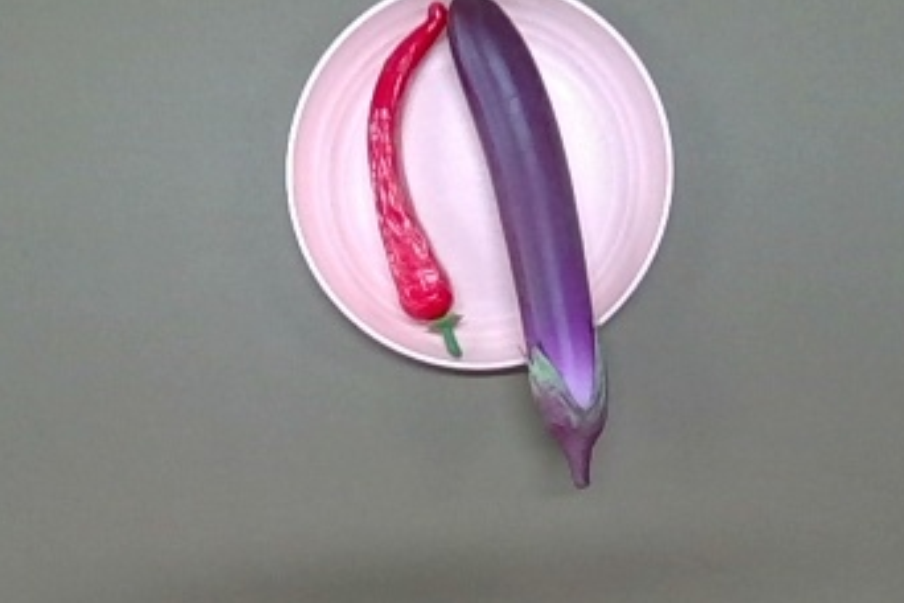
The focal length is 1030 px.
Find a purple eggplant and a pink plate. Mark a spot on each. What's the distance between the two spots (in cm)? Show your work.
Purple eggplant: pixel (506, 93), depth ≈ 49.3 cm
Pink plate: pixel (606, 96), depth ≈ 52.7 cm
Offset across the image ≈ 5.6 cm
Depth offset = 52.7 − 49.3 = 3.4 cm
Straight-line distance = √(offset across the image² + depth offset²) = √(5.6² + 3.4²) = 6.6 cm
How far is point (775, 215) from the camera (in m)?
0.545
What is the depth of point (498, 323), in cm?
54.7
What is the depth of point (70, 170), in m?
0.547
